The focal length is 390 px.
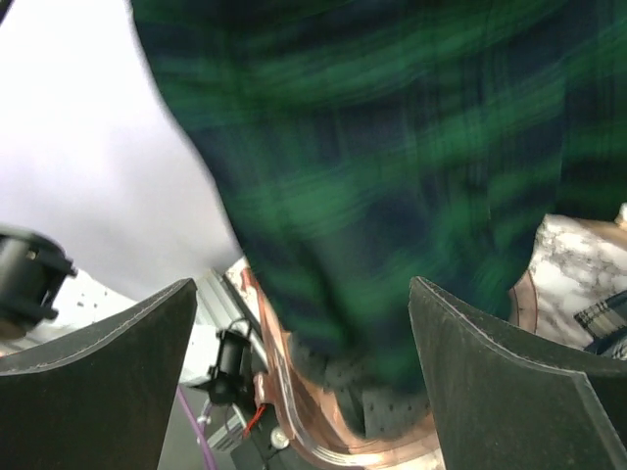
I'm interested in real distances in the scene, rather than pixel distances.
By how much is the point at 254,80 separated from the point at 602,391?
198mm

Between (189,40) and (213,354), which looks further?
(213,354)

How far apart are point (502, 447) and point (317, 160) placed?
185 mm

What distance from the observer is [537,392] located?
0.207 feet

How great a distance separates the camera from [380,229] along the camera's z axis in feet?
0.858

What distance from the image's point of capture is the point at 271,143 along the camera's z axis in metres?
0.224

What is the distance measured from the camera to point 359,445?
0.450 metres

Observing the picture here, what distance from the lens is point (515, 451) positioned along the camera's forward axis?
0.072m

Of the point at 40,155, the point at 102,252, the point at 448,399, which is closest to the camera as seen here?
the point at 448,399

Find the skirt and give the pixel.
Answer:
(392, 176)

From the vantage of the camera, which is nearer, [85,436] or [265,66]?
[85,436]

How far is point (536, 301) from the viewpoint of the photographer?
51.5 centimetres

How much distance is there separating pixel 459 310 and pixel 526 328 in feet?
1.537

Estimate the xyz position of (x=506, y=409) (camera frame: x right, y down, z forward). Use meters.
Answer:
(0.037, 0.033, 0.074)

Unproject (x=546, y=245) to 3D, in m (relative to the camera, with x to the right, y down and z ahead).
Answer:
(0.334, 0.012, 0.555)

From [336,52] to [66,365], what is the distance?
0.185 meters

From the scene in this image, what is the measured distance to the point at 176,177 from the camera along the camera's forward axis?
0.667 m

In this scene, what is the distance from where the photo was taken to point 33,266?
364mm
